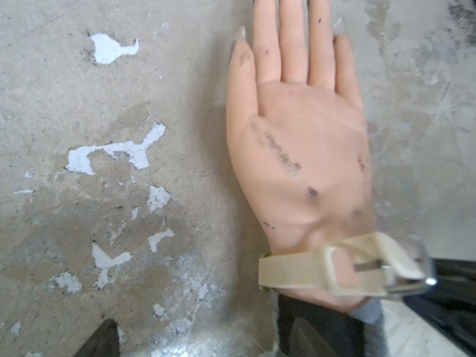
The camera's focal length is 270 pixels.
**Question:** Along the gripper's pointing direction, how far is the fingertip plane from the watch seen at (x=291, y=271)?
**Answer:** 0.030 m

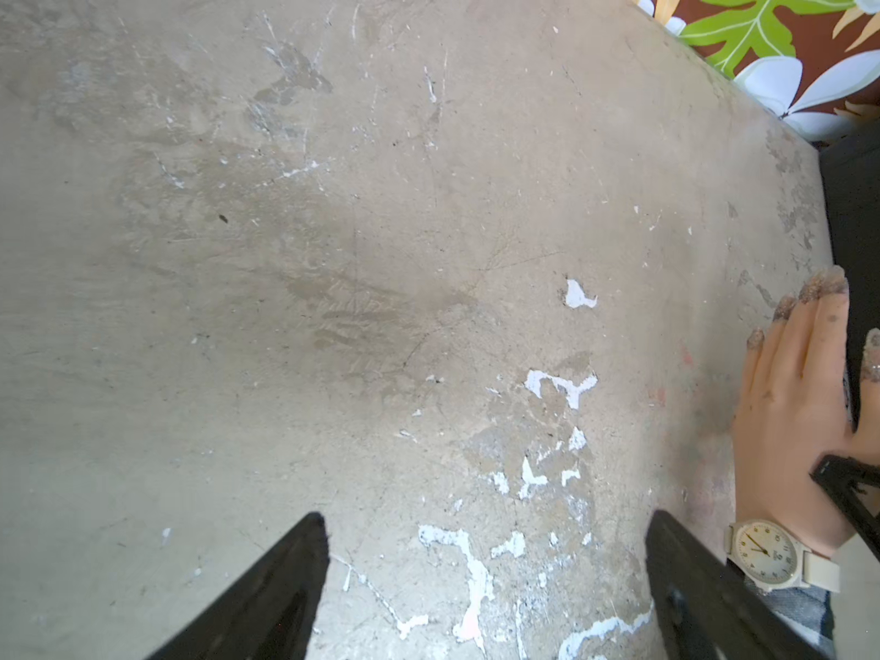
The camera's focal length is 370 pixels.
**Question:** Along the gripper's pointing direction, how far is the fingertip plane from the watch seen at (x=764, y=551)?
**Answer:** 0.069 m

